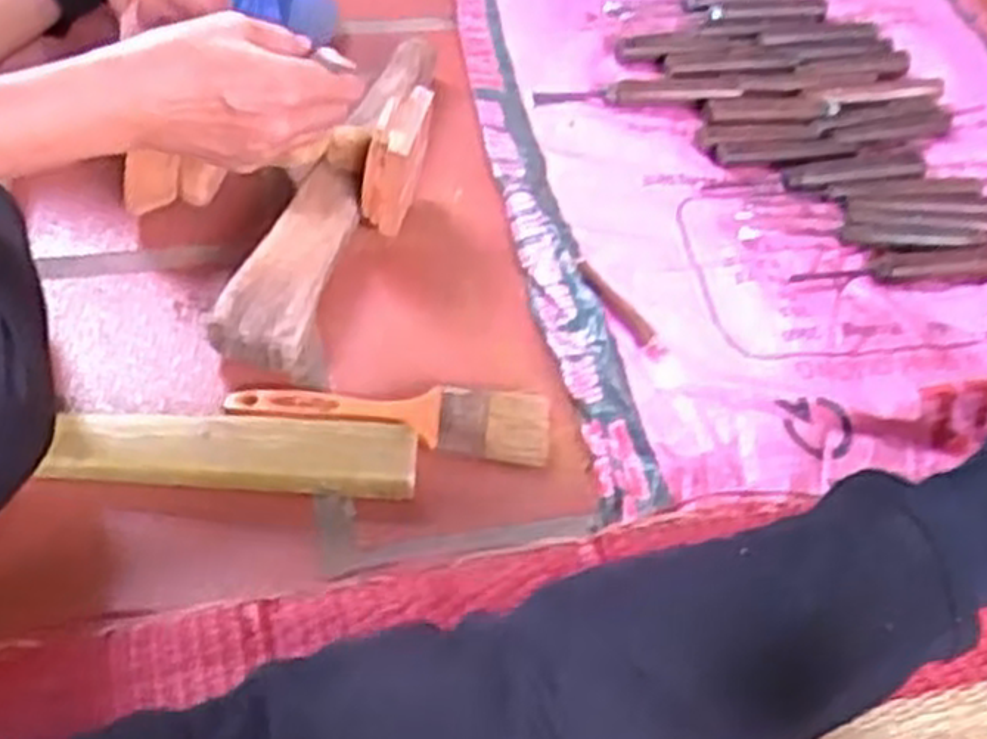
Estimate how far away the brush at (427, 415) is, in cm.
63.3
